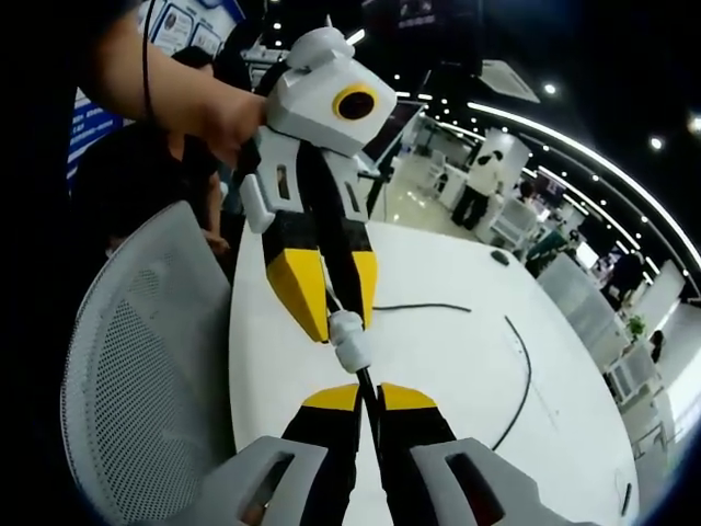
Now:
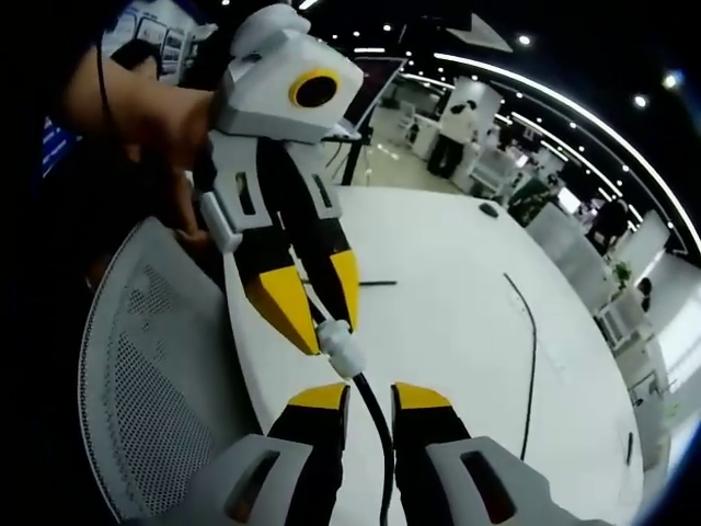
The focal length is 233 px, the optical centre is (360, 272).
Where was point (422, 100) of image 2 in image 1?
[454, 150]
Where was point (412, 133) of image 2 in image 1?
[441, 182]
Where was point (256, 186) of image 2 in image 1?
moved
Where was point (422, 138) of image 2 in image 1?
[449, 188]
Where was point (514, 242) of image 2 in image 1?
[520, 288]
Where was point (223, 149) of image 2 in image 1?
moved
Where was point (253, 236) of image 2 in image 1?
moved
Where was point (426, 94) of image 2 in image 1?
[459, 145]
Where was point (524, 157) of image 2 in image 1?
[546, 211]
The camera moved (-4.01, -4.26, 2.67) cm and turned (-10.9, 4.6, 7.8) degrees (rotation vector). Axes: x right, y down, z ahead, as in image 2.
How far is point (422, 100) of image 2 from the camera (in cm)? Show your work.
Same point in image 1: (454, 150)
Lens distortion: too large to triangulate
Depth ≈ 443.3 cm
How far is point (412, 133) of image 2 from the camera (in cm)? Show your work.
Same point in image 1: (441, 182)
Lens distortion: too large to triangulate
Depth ≈ 385.2 cm
